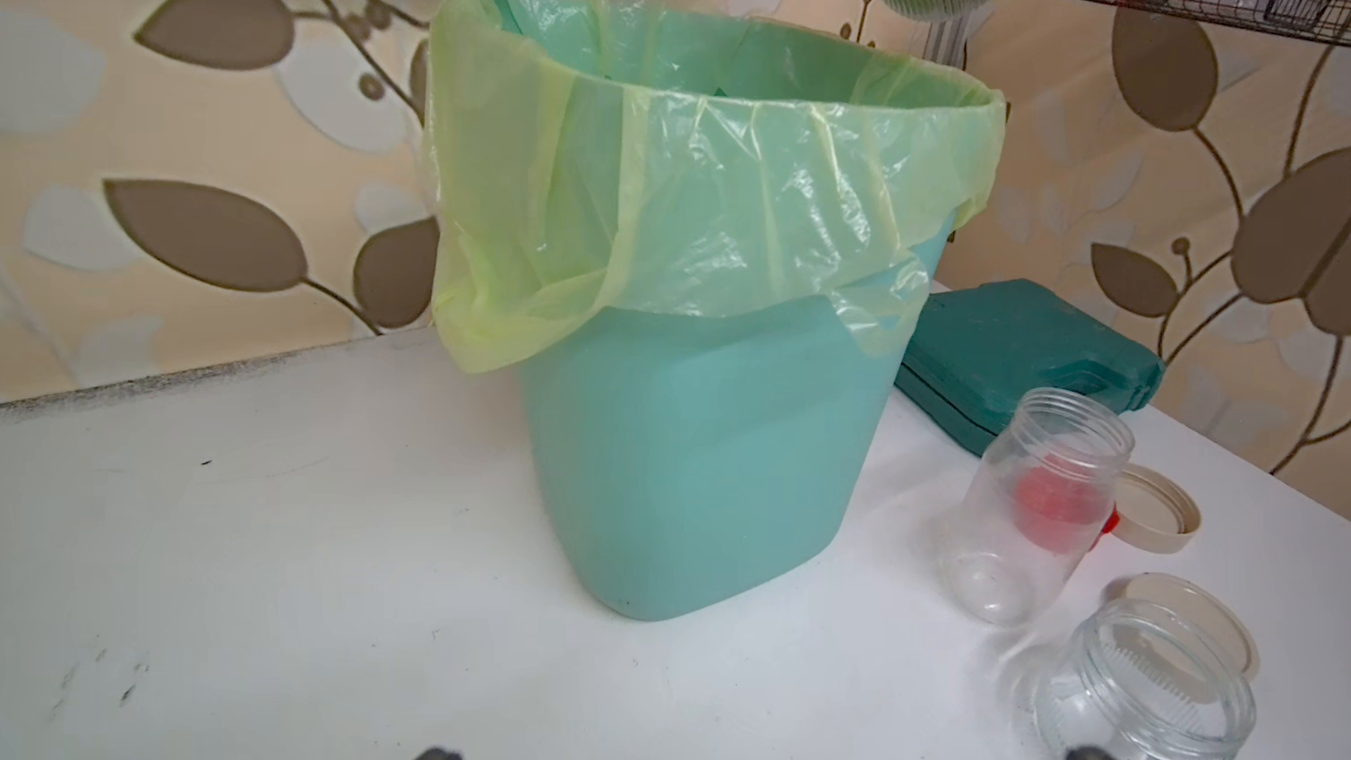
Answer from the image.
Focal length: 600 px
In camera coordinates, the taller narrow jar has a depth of 33 cm.
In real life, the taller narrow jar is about 14 cm long.
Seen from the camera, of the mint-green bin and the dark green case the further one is the dark green case.
